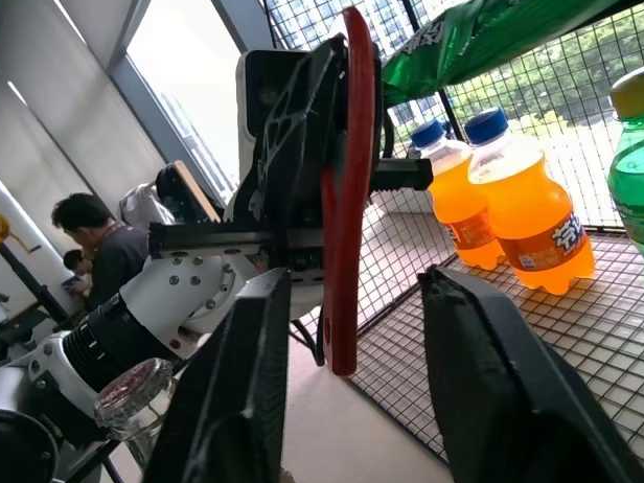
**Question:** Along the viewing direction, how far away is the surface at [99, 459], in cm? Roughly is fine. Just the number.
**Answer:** 24

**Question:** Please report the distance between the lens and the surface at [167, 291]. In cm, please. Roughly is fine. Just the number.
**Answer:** 23

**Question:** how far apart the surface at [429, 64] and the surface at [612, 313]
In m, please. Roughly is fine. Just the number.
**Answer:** 0.26

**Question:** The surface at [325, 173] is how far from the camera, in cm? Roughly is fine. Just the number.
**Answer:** 11

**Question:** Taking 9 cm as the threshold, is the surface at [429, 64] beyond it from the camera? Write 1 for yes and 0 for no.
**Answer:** 1

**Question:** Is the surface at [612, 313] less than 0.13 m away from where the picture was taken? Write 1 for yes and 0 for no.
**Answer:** 0

